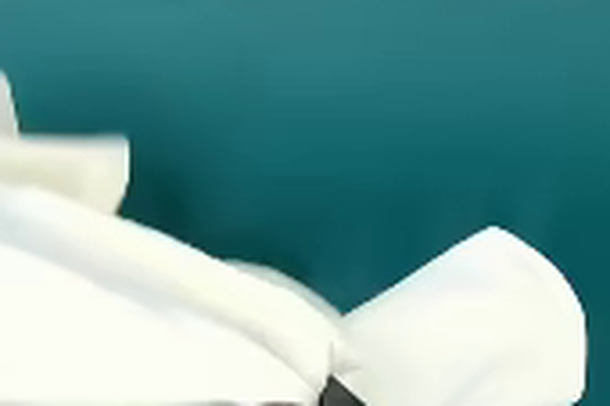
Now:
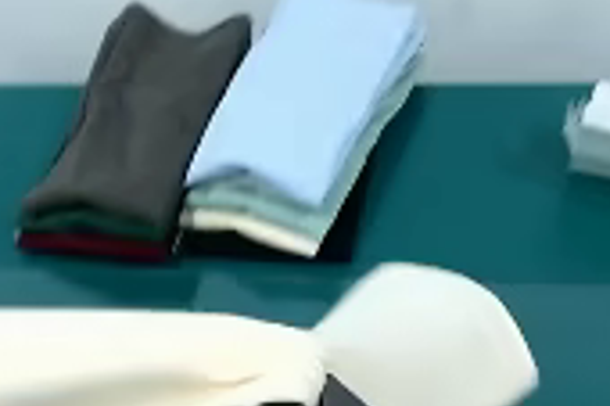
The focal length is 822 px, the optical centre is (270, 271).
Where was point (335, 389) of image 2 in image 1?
on the gripper
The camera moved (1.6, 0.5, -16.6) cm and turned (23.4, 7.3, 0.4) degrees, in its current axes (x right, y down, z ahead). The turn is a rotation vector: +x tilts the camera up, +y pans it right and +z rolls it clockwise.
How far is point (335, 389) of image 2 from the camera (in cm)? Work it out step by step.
In image 1: it moves with the camera, so can't triangulate
Estimated depth: about 15.5 cm
